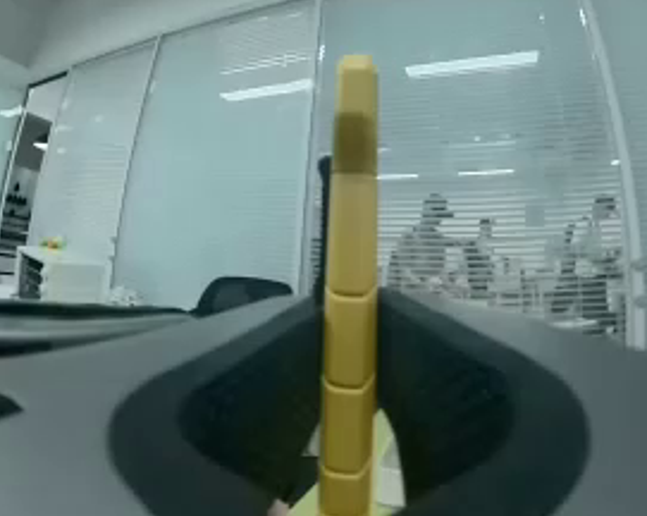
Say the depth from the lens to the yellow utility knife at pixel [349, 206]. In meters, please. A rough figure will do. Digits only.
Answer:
0.11
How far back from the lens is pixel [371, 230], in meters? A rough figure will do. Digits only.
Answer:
0.11
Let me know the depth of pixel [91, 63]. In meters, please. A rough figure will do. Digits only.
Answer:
2.06
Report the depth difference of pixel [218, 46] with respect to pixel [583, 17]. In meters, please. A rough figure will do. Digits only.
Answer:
0.69
